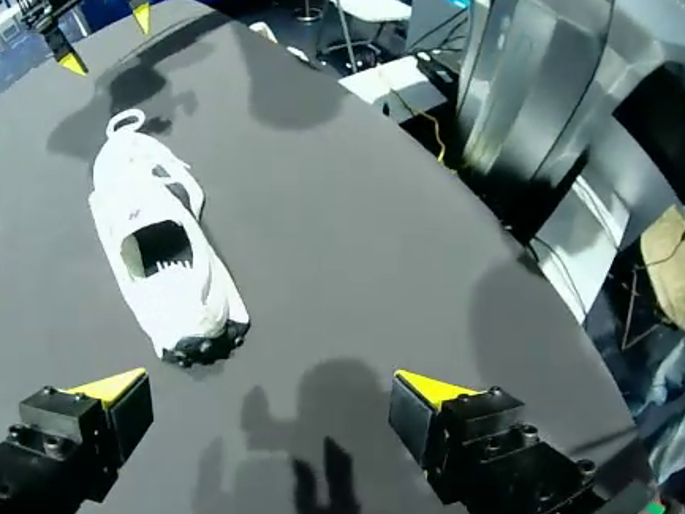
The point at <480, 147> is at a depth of 25.8 in.
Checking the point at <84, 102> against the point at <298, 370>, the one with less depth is the point at <298, 370>.
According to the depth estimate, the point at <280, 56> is 19.6 in from the camera.
